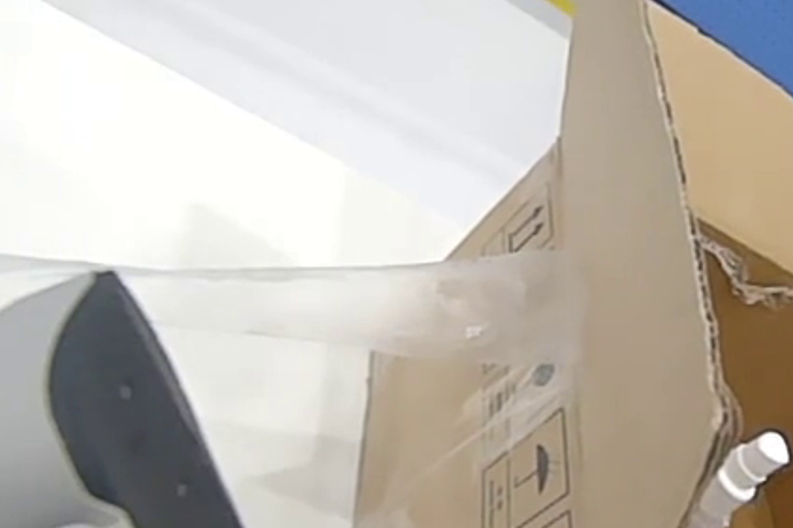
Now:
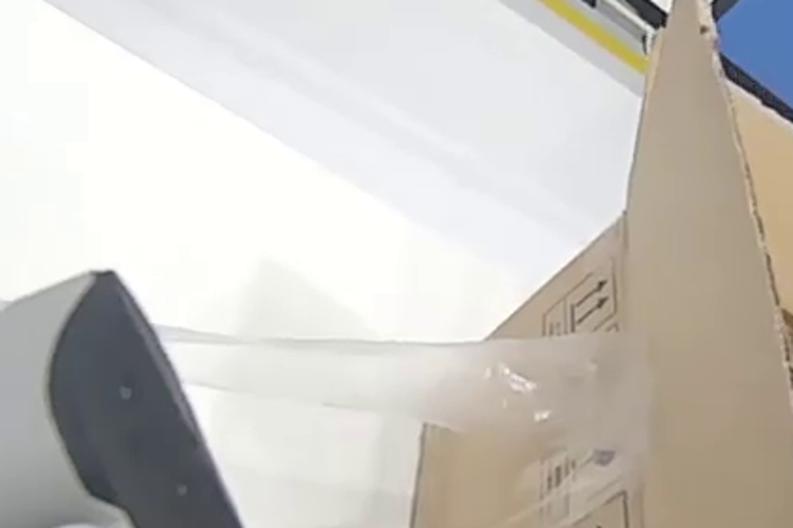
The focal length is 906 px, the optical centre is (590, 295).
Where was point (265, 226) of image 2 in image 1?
[198, 175]
